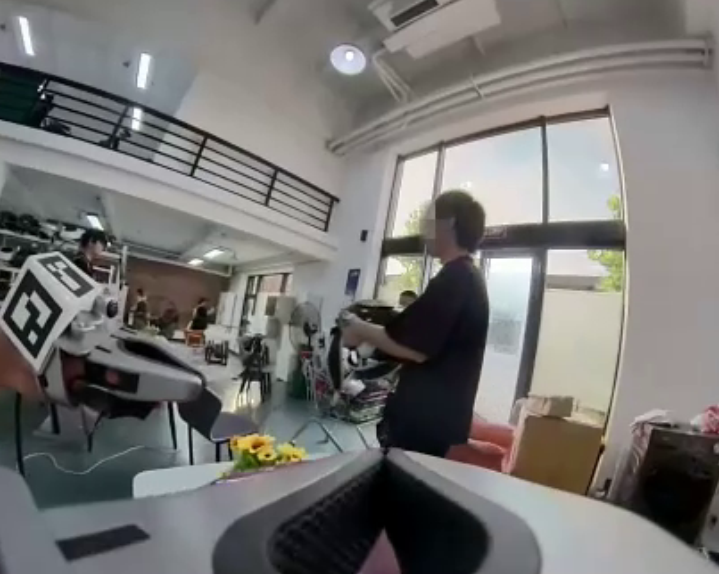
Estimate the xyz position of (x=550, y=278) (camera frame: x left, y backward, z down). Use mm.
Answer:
(-2138, -2625, -143)

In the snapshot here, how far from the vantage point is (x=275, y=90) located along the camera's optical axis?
4.31 meters

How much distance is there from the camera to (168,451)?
1674mm

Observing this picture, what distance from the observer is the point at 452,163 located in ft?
13.19

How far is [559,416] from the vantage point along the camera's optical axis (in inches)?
51.43

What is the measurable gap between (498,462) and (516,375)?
5.454ft

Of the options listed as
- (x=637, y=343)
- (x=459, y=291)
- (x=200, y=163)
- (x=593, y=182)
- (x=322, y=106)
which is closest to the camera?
(x=459, y=291)

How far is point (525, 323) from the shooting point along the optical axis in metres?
2.71

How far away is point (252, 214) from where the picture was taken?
4154 mm

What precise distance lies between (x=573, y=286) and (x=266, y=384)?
13.544ft

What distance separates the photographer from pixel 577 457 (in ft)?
3.88

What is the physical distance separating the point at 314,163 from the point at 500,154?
3.30 m

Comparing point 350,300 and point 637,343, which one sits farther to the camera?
point 350,300

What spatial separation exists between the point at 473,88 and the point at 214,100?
386.3 centimetres

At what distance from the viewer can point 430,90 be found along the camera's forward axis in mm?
4002

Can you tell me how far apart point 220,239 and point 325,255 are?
226.6 cm

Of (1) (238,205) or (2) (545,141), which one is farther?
(1) (238,205)

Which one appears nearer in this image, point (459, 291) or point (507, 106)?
point (459, 291)

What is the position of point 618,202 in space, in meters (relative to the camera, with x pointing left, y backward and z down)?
(-2.788, -2.184, -1.045)

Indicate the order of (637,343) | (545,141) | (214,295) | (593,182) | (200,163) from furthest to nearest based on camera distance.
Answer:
(214,295), (200,163), (545,141), (593,182), (637,343)

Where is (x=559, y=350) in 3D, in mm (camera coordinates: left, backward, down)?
(-2126, -2369, 632)

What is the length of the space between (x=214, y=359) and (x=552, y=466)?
6.67m

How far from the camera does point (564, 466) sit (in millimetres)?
1201
